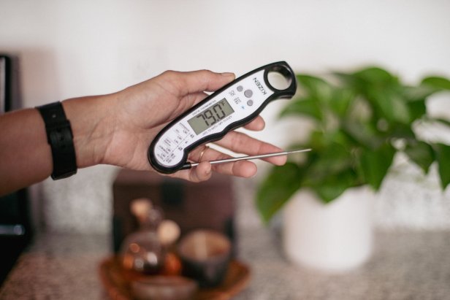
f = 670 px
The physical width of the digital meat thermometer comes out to 4 cm.
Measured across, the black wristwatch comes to 2 cm.
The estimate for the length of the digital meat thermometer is 15 cm.
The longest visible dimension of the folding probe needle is 12 cm.
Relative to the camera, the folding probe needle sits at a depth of 60 cm.
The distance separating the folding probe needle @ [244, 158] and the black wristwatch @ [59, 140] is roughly 16 cm.
